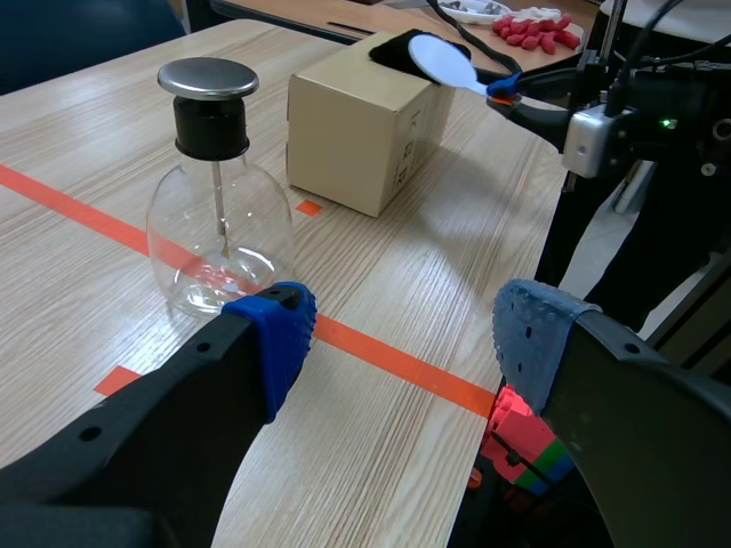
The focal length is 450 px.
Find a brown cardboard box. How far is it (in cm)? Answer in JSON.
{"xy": [367, 120], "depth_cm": 35.6}
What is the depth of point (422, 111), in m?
0.40
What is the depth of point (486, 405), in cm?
28.8
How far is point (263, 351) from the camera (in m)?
0.11
